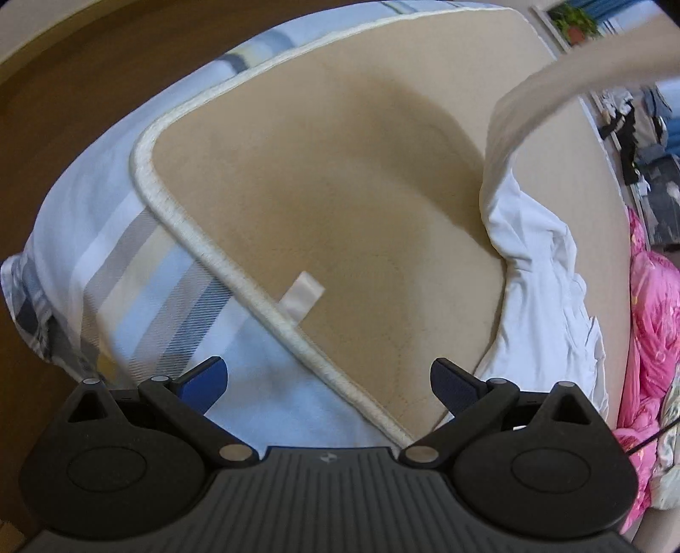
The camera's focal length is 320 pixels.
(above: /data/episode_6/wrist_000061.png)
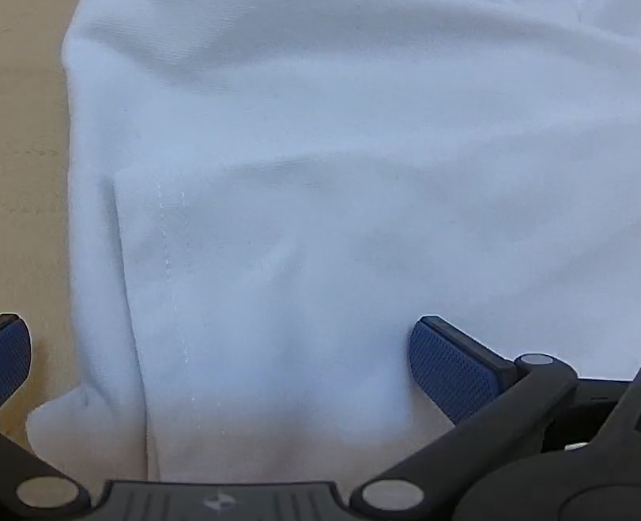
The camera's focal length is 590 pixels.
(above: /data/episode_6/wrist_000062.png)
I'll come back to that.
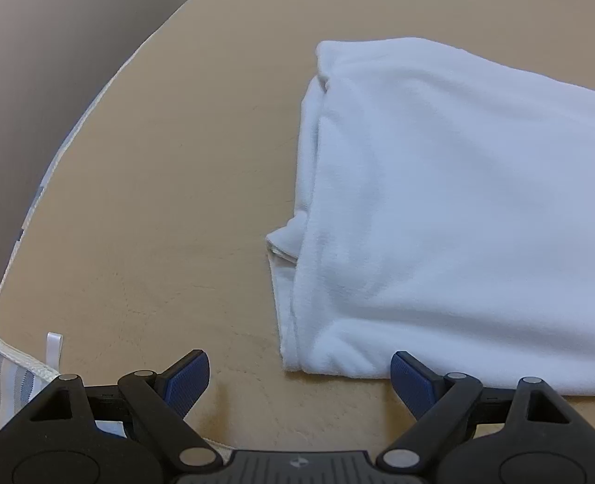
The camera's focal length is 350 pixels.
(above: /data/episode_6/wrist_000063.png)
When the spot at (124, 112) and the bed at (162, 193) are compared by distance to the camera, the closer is the bed at (162, 193).
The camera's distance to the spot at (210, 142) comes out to 11 in.
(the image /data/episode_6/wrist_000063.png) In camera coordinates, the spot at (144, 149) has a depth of 12 in.
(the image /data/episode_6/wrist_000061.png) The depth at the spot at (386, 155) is 10 in.
